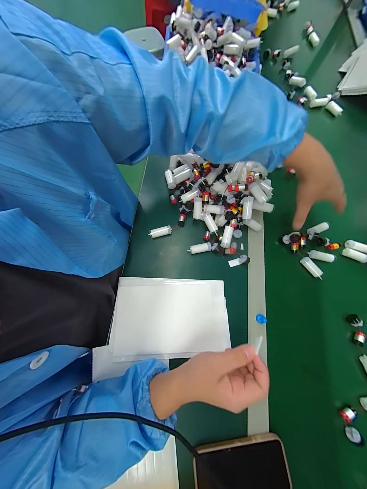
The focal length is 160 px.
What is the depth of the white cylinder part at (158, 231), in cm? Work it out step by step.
Opposite edges: (148, 235), (172, 229)
True size ≈ 6.0 cm
Apparent size = √((172 - 148)² + (235 - 229)²) = 25 px
Depth = focal length × true size / apparent size = 160 × 6.0 / 25 = 38.4 cm
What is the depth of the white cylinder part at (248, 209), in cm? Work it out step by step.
Opposite edges: (248, 196), (247, 220)
True size ≈ 5.4 cm
Apparent size = √((248 - 247)² + (220 - 196)²) = 24 px
Depth = focal length × true size / apparent size = 160 × 5.4 / 24 = 36.0 cm
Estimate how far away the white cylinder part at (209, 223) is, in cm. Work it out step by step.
Opposite edges: (203, 212), (217, 235)
True size ≈ 6.4 cm
Apparent size = √((217 - 203)² + (235 - 212)²) = 27 px
Depth = focal length × true size / apparent size = 160 × 6.4 / 27 = 37.9 cm
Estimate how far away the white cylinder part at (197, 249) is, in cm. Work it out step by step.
Opposite edges: (186, 251), (211, 246)
True size ≈ 6.1 cm
Apparent size = √((211 - 186)² + (251 - 246)²) = 25 px
Depth = focal length × true size / apparent size = 160 × 6.1 / 25 = 39.0 cm
